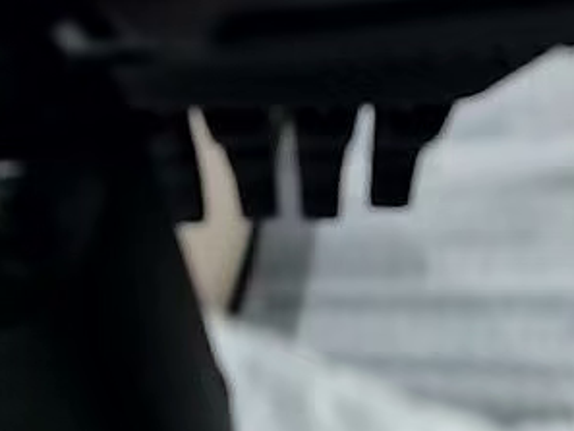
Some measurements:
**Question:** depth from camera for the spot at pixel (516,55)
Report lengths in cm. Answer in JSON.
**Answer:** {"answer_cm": 6.6}

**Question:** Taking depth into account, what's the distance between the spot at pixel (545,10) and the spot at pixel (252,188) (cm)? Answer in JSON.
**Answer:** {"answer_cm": 9.0}

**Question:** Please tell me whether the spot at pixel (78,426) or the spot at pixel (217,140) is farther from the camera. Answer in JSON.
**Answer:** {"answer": "spot at pixel (217,140)"}

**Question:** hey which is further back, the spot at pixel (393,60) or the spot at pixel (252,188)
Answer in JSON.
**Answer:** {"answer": "spot at pixel (252,188)"}

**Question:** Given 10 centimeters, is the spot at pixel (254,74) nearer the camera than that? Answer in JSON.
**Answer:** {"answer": true}

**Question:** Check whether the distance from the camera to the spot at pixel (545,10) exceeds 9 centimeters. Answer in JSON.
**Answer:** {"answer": false}

